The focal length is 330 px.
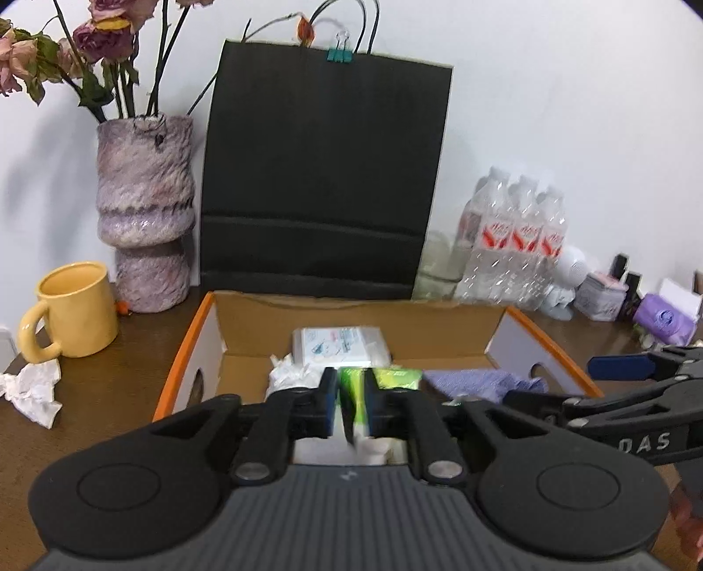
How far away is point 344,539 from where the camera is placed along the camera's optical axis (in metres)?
0.04

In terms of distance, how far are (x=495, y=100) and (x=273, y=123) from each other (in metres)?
0.35

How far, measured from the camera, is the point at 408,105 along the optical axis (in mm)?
301

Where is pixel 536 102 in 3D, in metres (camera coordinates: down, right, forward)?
(-0.319, 0.309, 0.411)

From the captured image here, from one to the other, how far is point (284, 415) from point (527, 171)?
552mm

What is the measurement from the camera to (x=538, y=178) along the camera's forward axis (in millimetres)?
474

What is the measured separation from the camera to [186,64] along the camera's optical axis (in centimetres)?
32.4

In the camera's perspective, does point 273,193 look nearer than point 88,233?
Yes

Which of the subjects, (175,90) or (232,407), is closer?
(232,407)

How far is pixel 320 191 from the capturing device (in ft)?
1.10

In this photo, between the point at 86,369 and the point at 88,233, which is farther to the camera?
the point at 88,233

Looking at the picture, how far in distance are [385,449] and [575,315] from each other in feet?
1.84

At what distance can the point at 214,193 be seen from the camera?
0.31m

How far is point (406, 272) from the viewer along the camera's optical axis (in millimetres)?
381

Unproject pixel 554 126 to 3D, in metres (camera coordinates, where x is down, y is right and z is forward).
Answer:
(-0.291, 0.352, 0.432)

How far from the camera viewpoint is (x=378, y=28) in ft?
1.12

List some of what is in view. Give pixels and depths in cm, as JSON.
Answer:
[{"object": "cardboard box", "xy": [440, 327], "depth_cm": 34.8}]

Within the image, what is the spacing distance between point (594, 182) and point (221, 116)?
64.8cm
